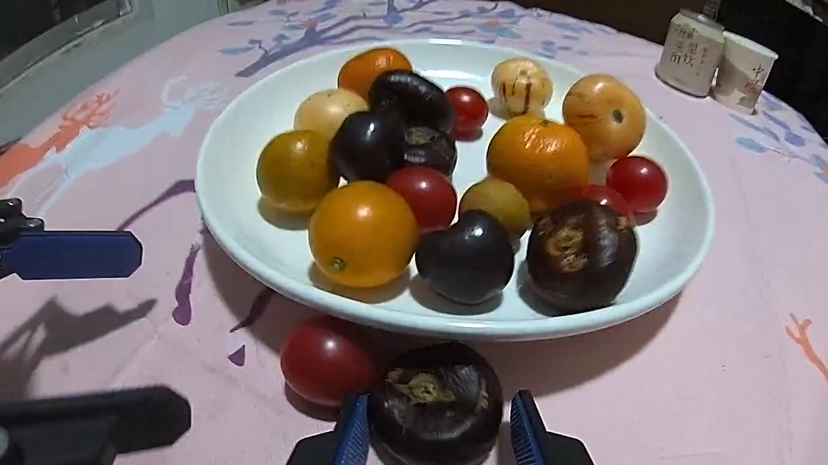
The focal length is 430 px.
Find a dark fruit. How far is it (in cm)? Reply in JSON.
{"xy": [437, 405], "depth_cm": 11.5}
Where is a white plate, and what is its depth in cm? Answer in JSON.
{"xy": [674, 240], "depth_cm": 16.7}
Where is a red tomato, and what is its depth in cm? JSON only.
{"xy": [326, 362], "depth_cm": 12.1}
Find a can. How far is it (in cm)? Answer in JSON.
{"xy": [689, 54], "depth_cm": 33.9}
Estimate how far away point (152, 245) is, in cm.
17.6
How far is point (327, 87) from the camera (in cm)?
25.0
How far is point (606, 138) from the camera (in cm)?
17.9
